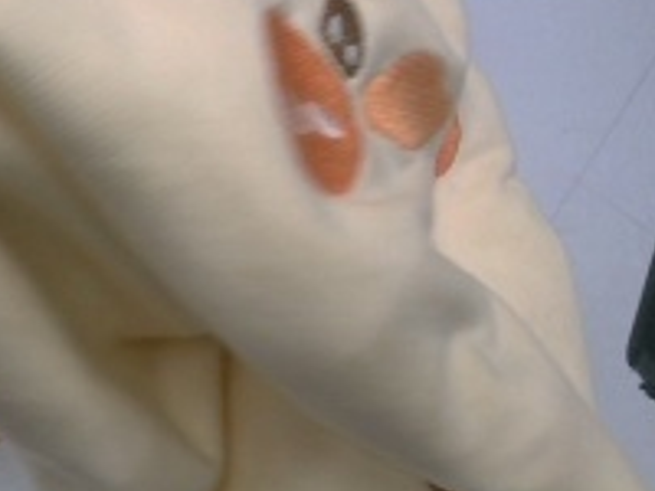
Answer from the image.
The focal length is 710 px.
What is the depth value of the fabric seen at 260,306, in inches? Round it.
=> About 4 in from the camera.
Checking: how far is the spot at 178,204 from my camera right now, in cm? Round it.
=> 10 cm.
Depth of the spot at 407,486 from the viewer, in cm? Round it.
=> 14 cm from the camera.
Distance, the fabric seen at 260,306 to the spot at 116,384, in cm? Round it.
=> ~4 cm
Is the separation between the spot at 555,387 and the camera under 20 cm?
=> Yes
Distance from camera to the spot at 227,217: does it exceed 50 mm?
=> Yes
